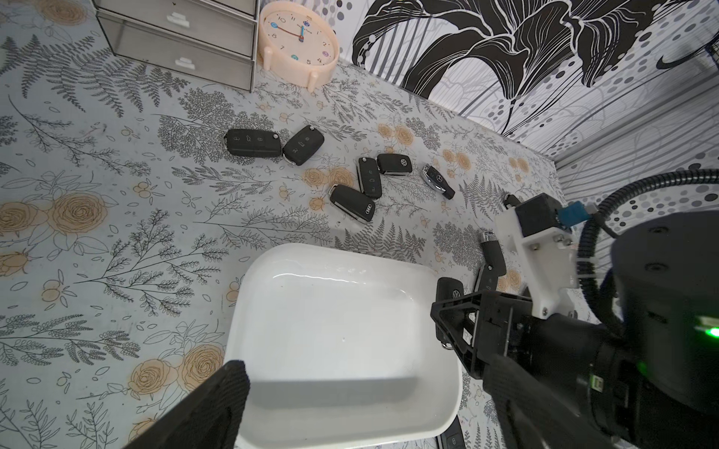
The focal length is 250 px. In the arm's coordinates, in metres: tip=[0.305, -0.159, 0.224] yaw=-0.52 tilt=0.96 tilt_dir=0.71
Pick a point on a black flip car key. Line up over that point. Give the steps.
Black flip car key: at (368, 170)
Spot straight below the gripper: (277, 353)
Error right in the picture ~ 0.102 m
Error up in the picture ~ 0.239 m
Picture right, in the arm's axes = (cos(yaw), sin(yaw)) = (cos(-0.52), sin(-0.52)) = (0.868, -0.497)
Picture up, in the arm's axes = (-sin(yaw), cos(yaw)) = (0.497, 0.868)
Move = error right * picture right + error up * picture up = 0.102 * (0.868, -0.497) + 0.239 * (0.497, 0.868) = (0.207, 0.157) m
Goal = tip + move = (0.305, -0.159) + (0.207, 0.157) = (0.512, -0.002) m
Distance to move = sqrt(0.207**2 + 0.157**2) = 0.260 m
Lined up already (within 0.02 m)? 0.260 >= 0.02, so no
